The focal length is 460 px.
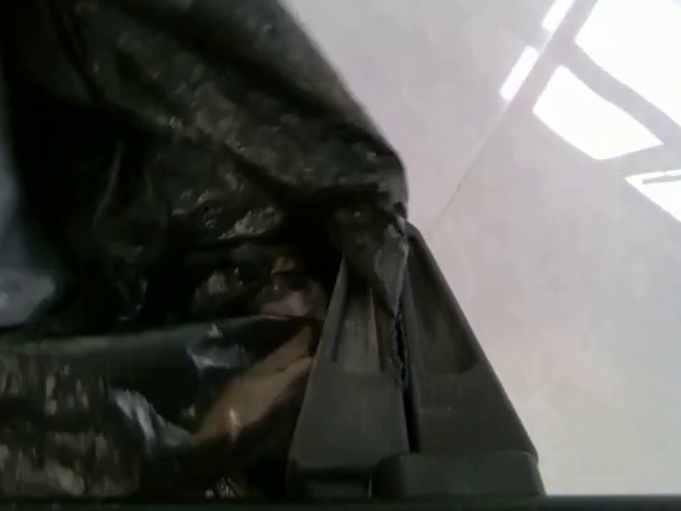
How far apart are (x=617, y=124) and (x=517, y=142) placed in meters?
0.104

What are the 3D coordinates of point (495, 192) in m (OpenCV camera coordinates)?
(0.141, -0.057, 0.412)

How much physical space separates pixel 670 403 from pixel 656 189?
0.232 metres

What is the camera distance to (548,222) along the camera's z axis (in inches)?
16.72

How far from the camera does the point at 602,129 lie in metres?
0.420

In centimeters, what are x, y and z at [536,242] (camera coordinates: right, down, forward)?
(18.5, -1.3, 42.6)

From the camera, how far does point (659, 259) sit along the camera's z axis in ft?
1.476

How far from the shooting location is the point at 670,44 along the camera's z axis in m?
0.418

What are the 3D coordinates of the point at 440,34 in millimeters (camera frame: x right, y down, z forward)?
(85, -187, 384)

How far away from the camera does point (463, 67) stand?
391 millimetres

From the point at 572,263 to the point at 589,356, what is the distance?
10.0 centimetres

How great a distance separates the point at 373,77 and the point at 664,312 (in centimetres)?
37.8

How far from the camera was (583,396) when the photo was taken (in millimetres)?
460

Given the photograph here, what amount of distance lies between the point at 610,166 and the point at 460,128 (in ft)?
0.513

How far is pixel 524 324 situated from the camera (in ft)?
1.433

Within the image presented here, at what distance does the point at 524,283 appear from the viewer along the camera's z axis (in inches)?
16.94

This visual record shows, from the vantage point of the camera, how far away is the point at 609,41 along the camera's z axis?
40.8cm

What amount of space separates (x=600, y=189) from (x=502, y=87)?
0.453ft
